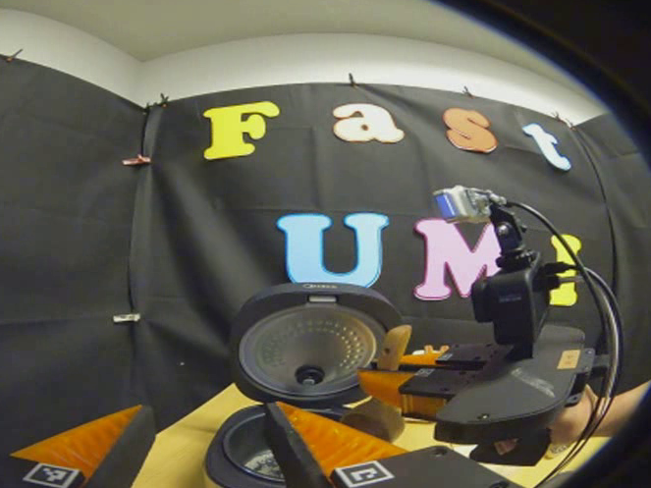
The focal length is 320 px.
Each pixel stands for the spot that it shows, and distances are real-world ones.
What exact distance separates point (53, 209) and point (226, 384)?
2.918 feet

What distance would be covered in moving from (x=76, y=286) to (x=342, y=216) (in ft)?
2.867

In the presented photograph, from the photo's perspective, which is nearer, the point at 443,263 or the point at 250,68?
the point at 443,263

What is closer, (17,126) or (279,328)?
(279,328)

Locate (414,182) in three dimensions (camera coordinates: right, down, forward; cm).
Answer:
(30.4, -22.7, 98.4)

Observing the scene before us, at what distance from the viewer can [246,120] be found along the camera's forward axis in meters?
1.053

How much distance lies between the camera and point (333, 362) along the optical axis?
0.439m

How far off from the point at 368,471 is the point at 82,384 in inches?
41.50

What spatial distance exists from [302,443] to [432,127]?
1112 mm

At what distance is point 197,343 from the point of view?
38.25 inches

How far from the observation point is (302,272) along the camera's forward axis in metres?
0.977

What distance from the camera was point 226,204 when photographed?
101.4cm

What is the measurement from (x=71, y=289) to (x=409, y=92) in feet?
4.517

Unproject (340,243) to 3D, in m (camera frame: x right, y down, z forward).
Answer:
(0.047, -0.004, 0.980)

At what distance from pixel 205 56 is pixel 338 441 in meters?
1.697

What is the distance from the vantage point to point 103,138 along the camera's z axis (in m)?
0.868

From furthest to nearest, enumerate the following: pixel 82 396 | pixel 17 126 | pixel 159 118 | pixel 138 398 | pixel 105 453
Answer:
1. pixel 159 118
2. pixel 138 398
3. pixel 82 396
4. pixel 17 126
5. pixel 105 453

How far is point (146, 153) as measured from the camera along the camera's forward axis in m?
1.050

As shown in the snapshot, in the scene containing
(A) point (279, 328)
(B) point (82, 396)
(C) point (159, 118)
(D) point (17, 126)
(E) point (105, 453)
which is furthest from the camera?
(C) point (159, 118)

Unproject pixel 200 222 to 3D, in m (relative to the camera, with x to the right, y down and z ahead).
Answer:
(-0.414, -0.089, 0.992)

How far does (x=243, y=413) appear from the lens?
386 mm

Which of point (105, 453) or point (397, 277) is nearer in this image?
point (105, 453)

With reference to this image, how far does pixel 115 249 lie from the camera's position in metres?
0.896
